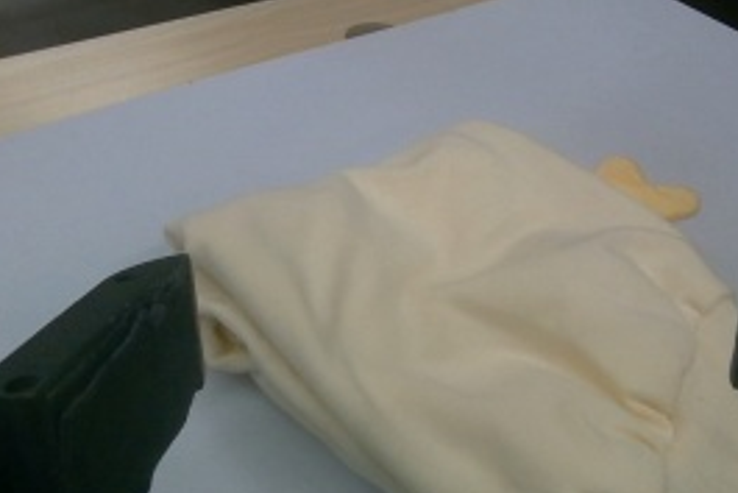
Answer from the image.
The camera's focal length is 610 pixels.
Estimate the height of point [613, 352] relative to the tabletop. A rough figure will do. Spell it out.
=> five centimetres
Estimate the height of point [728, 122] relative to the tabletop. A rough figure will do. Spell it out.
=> zero centimetres
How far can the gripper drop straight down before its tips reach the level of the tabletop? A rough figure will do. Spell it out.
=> ten centimetres
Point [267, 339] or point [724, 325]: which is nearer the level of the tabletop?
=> point [267, 339]
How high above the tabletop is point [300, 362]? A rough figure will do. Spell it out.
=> four centimetres
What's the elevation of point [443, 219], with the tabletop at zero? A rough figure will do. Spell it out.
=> three centimetres
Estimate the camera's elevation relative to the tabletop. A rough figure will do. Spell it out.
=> nineteen centimetres
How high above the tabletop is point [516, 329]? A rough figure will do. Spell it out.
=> four centimetres
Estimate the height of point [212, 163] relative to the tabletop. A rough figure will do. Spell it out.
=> zero centimetres
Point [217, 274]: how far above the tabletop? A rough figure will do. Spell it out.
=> four centimetres
